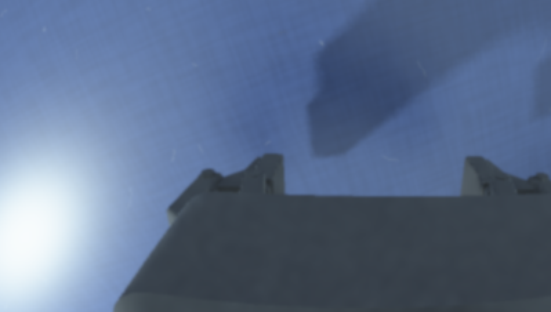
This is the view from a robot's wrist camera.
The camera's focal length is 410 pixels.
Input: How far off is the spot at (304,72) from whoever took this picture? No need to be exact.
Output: ~15 cm.
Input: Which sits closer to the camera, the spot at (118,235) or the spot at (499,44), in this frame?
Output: The spot at (499,44).
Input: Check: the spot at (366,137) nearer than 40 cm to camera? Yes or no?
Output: Yes.
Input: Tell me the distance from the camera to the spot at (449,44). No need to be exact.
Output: ~15 cm.
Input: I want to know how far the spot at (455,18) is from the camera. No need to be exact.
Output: ~14 cm.
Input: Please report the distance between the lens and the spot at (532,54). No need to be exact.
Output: ~15 cm.
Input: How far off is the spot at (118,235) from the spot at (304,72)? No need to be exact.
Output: ~11 cm.
